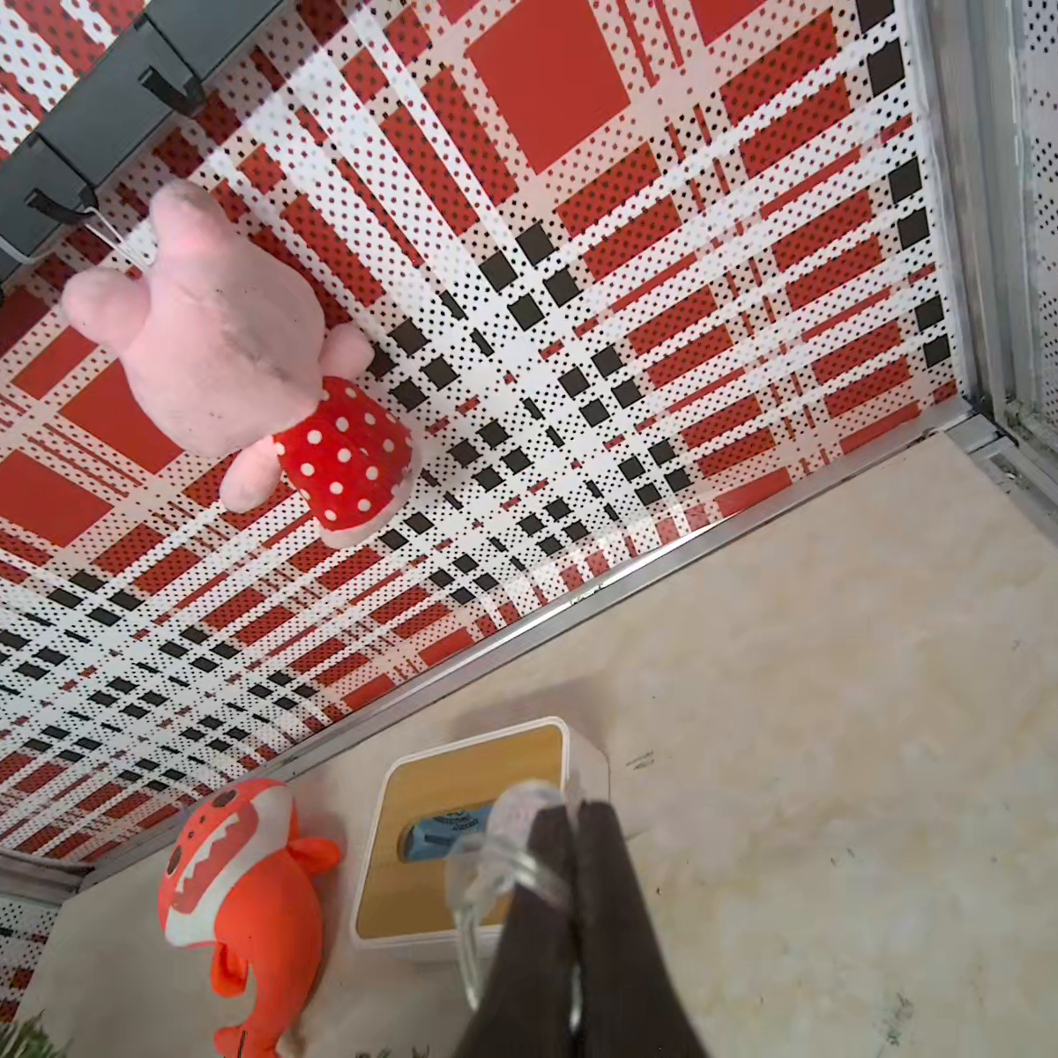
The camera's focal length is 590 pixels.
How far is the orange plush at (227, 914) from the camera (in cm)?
51.5
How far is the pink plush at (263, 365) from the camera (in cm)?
33.0
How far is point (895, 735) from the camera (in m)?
0.361
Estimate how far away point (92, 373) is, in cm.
40.8
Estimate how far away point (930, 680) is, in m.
0.368
